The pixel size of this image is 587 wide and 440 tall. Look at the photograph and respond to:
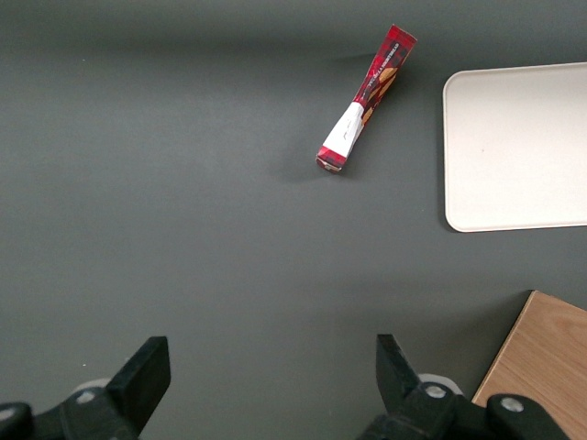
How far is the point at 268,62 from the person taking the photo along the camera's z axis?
0.59 metres

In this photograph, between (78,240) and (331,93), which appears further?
(78,240)

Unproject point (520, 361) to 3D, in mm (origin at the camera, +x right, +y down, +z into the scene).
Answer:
(363, 222, 572)

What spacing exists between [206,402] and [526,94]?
0.78m

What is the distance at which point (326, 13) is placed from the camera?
1.916ft

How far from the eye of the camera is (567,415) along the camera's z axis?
46.8 centimetres

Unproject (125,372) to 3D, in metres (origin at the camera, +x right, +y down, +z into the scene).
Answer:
(-0.057, 0.049, 0.118)

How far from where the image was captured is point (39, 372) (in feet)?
2.18

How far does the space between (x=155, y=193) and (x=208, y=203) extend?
0.314 feet

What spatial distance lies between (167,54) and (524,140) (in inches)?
24.30

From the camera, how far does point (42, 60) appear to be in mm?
606

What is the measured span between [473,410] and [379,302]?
1.777 feet

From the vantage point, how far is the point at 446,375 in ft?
2.09

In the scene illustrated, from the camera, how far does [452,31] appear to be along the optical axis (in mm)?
579

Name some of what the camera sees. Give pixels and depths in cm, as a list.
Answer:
- tray (517,146): 59.2 cm
- red cookie box (365,99): 49.0 cm

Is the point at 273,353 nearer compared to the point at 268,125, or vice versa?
the point at 268,125

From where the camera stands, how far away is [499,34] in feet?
1.89

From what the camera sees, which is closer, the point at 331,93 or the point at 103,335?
the point at 331,93
